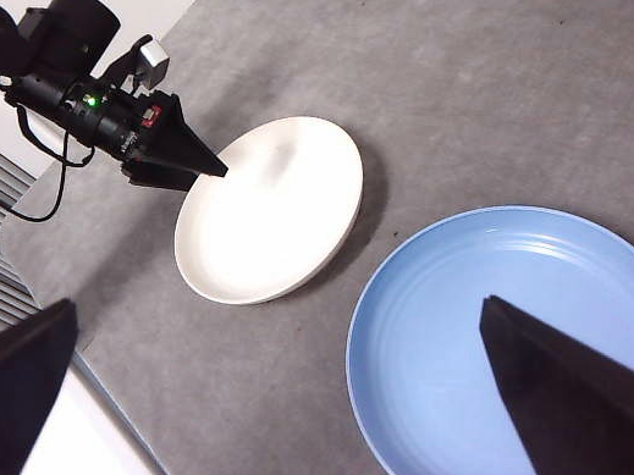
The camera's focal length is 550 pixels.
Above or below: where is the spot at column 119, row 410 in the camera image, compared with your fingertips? Below.
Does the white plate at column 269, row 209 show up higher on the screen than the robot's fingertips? Yes.
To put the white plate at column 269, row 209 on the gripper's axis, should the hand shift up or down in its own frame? Down.
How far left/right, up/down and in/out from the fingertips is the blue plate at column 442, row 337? Right by 4.3 in, down by 6.2 in and forward by 8.0 in.
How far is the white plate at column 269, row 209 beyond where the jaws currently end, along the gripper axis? Roughly 14.8 in.
